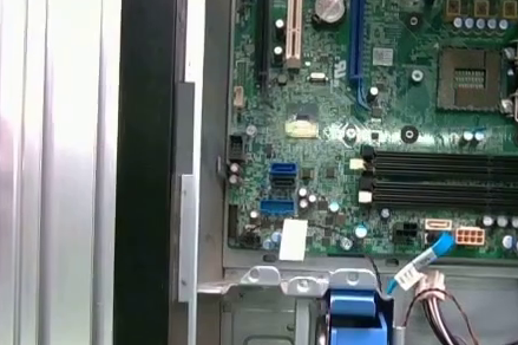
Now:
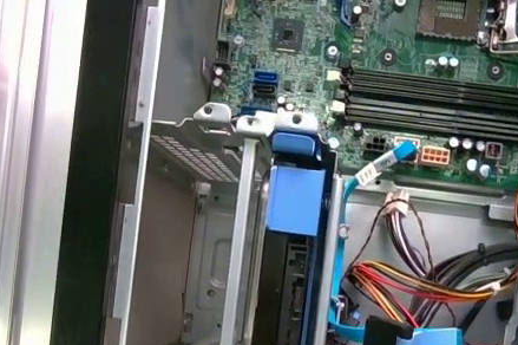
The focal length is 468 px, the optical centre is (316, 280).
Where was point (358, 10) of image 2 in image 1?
[374, 90]
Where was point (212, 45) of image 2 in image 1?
[224, 138]
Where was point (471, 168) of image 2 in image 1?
[507, 245]
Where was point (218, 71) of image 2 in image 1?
[234, 167]
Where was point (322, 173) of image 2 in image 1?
[384, 331]
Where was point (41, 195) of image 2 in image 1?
[56, 305]
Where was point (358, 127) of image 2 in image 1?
[386, 213]
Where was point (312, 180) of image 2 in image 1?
[374, 340]
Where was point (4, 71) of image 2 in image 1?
[5, 177]
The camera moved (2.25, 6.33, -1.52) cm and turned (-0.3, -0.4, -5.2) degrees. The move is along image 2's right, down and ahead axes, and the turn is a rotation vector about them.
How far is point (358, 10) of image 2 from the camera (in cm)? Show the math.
In image 1: (374, 90)
Lens distortion: small
Corrected for the turn = (374, 90) rotated by (0.3, 0.4, 5.2) degrees = (395, 93)
Parallax in y = 93 - 10 = 83 px
Pixels from centre = 93 - 280 = -187 px
Depth = (focal length × move down - pixels from centre × move ahead) / parallax = (468 × 6.33 - (-187) × (-1.52)) / 83 = (2962.44 - 284.24) / 83 = 2678.2 / 83 = 32.3 cm
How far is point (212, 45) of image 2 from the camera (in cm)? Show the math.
In image 1: (224, 138)
Lens distortion: small
Corrected for the turn = (224, 138) rotated by (0.3, 0.4, 5.2) degrees = (241, 128)
Parallax in y = 128 - 45 = 83 px
Pixels from centre = 128 - 280 = -152 px
Depth = (focal length × move down - pixels from centre × move ahead) / parallax = (468 × 6.33 - (-152) × (-1.52)) / 83 = (2962.44 - 231.04) / 83 = 2731.4 / 83 = 32.9 cm
